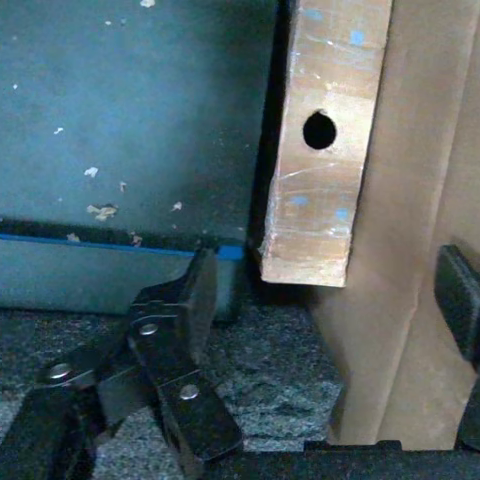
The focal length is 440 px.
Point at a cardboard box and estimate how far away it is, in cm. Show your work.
Pixel: (329, 151)
Opposite edges: (279, 134), (368, 146)
Apparent size = √((368 − 279)² + (146 − 134)²) = 90 px
True size ≈ 4.2 cm
Distance = focal length × true size ÷ apparent size = 440 × 4.2 ÷ 90 = 20.5 cm
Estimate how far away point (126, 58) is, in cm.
20.4
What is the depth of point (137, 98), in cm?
21.1
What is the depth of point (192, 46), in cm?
20.8
